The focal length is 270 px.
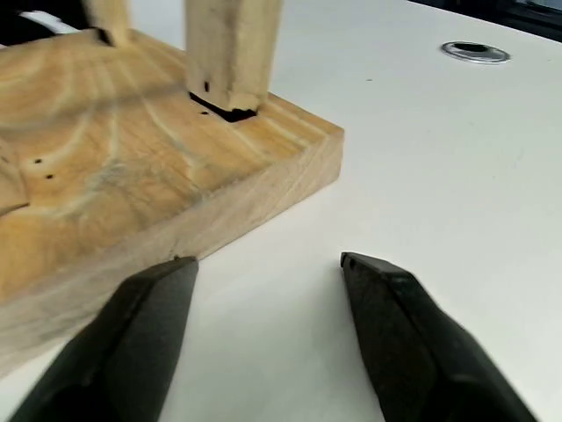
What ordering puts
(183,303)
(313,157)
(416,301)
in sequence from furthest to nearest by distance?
(313,157) → (183,303) → (416,301)

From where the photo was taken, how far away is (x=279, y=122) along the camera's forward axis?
133 mm

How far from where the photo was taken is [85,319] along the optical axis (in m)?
0.085

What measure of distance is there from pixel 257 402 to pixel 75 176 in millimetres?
104

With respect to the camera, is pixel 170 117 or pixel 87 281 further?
pixel 170 117

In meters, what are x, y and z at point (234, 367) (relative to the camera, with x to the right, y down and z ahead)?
(-0.014, 0.044, 0.085)

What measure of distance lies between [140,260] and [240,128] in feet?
0.247

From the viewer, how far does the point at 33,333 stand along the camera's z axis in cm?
8.1

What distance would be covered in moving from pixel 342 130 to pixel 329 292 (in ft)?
0.253

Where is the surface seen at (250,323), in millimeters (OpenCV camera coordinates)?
(-10, 33, 94)

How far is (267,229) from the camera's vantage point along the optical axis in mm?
120

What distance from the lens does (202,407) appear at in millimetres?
79

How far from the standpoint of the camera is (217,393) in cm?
8.1

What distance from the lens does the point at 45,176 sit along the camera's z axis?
101mm

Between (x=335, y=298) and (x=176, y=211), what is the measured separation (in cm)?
6.5

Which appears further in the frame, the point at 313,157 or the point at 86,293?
the point at 313,157

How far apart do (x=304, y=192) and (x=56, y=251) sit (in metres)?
0.097

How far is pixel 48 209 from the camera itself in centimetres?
9.0

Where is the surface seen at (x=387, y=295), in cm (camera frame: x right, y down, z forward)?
(2.8, 1.7, 6.8)

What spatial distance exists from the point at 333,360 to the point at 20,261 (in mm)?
100

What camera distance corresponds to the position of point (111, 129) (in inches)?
4.91

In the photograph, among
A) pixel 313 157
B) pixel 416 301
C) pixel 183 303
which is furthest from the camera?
pixel 313 157

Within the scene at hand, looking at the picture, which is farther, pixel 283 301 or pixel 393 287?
pixel 283 301
